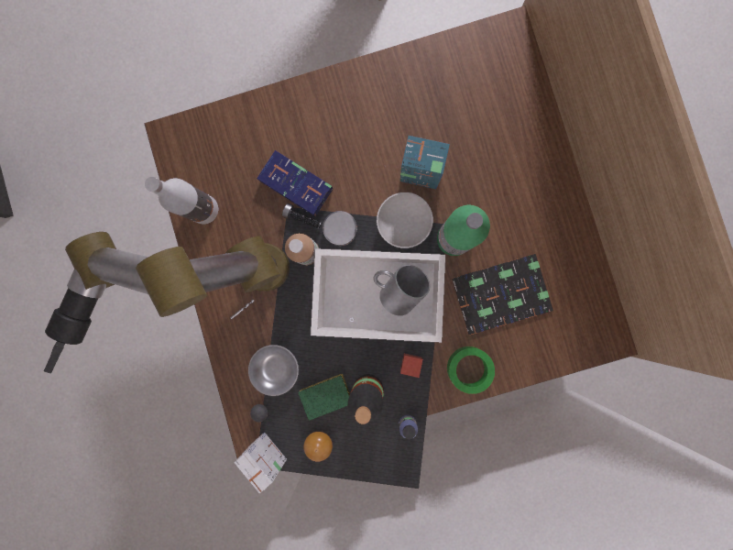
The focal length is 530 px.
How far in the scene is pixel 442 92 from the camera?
134.7 cm

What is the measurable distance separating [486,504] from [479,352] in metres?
0.359

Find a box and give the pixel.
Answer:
[295, 183]

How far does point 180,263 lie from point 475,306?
0.713 metres

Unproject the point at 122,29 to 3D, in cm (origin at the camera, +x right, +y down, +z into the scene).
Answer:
(-99.1, -99.4, 213.5)

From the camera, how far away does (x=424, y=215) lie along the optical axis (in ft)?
4.309

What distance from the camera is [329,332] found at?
47.63 inches

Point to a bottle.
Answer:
(408, 426)

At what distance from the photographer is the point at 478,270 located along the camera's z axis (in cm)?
131.3

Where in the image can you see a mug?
(409, 283)

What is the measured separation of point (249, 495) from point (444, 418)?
0.810 m

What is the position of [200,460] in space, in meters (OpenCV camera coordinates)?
(-0.646, 0.721, 2.045)

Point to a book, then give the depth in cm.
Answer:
[502,294], 130.9 cm

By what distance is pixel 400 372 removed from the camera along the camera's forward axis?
4.184 feet

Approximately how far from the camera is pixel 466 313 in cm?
131.0

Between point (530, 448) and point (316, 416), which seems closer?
point (316, 416)

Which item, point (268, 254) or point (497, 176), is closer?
point (268, 254)

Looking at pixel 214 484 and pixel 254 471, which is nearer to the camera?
pixel 254 471

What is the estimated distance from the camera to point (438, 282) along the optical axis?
120.6cm

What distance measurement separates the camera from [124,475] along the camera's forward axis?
205.4cm

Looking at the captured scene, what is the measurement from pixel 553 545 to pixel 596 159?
32.61 inches
